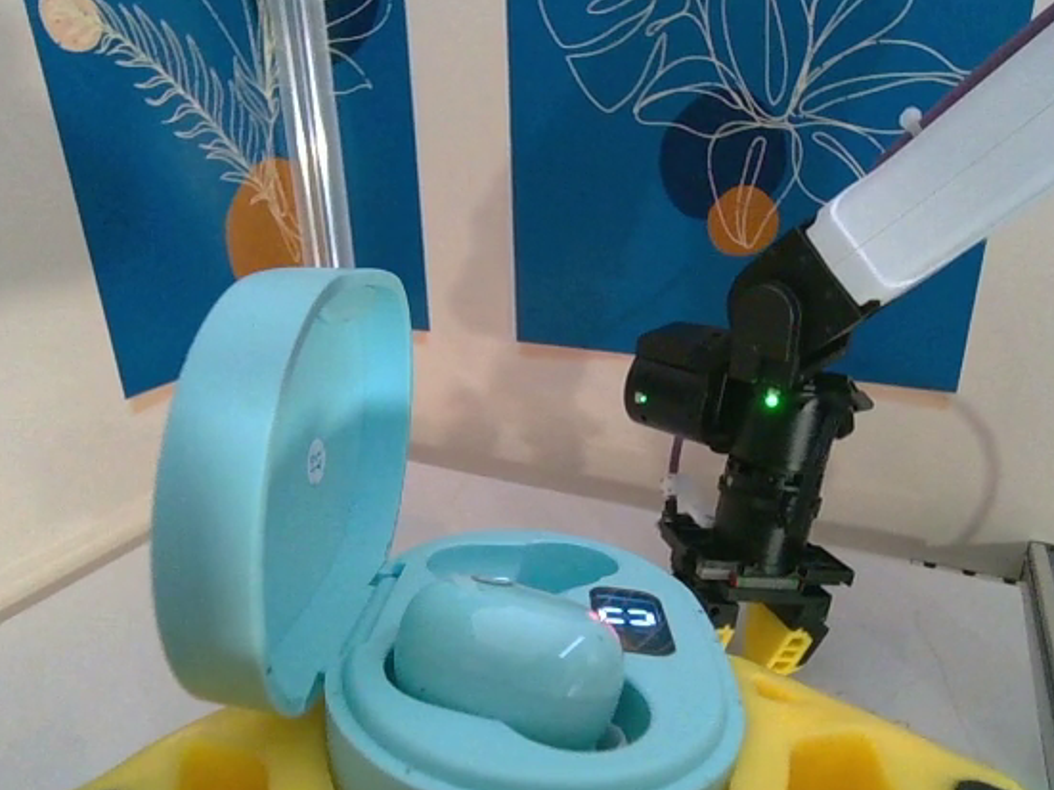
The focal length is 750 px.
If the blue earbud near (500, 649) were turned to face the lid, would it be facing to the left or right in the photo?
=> left
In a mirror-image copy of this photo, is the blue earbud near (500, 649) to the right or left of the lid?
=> left
